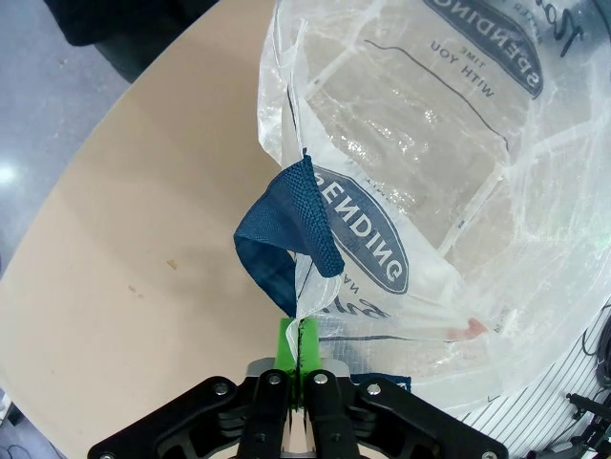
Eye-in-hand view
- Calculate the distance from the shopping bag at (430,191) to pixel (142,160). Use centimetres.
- That's roughly 33 centimetres.
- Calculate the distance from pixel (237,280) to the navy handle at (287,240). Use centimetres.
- That's roughly 25 centimetres.
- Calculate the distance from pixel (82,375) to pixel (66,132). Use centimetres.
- That's roughly 129 centimetres.
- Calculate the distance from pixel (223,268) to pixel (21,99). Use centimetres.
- That's roughly 169 centimetres.
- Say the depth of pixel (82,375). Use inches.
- Depth: 14 inches.
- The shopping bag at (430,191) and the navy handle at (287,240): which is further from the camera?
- It's the shopping bag.
